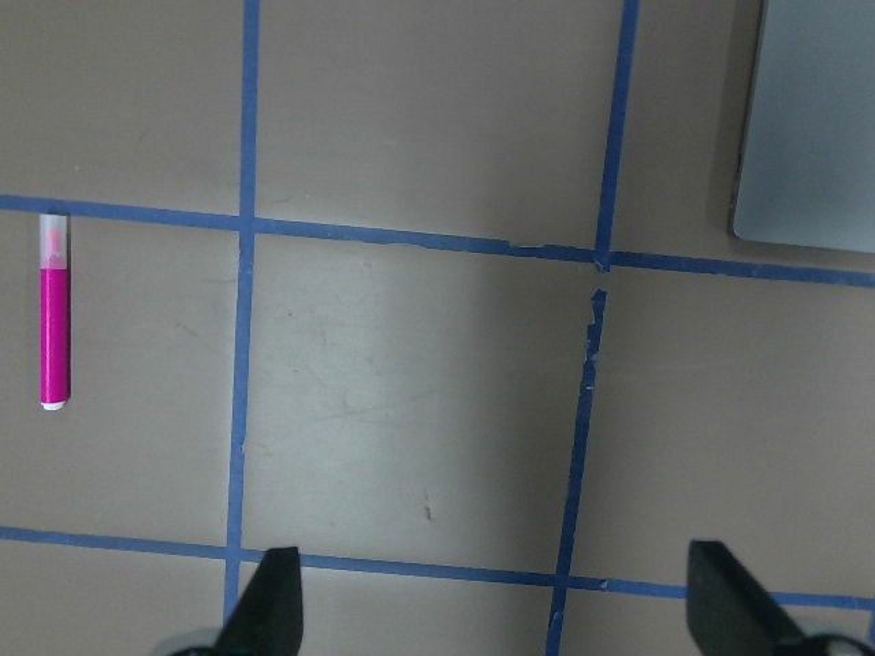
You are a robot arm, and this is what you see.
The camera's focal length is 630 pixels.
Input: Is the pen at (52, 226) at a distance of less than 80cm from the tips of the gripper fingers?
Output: Yes
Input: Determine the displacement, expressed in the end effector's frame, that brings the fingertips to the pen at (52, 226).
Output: 27.2cm to the left, then 9.7cm up, then 27.0cm forward
